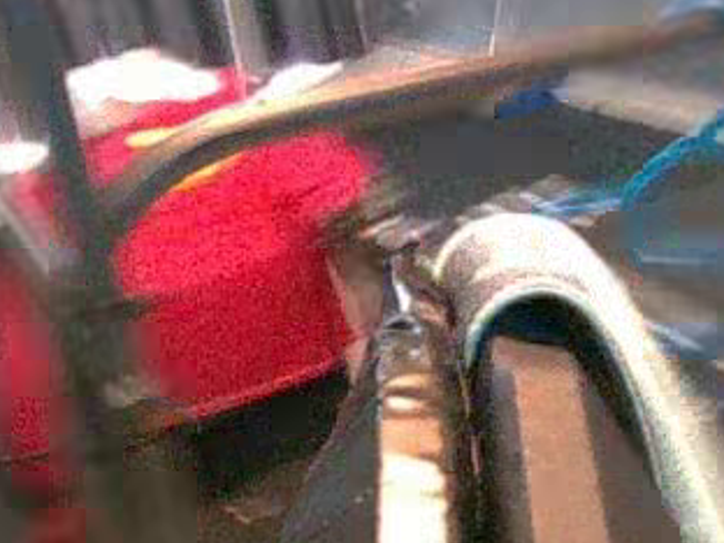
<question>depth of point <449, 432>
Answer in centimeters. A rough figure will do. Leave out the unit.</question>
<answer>7</answer>
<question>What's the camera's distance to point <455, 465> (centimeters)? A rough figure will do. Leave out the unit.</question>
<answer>7</answer>
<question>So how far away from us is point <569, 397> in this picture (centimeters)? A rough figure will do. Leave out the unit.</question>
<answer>7</answer>
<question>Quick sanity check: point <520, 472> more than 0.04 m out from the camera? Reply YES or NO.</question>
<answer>YES</answer>
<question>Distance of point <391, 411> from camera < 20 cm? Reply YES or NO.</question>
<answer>YES</answer>
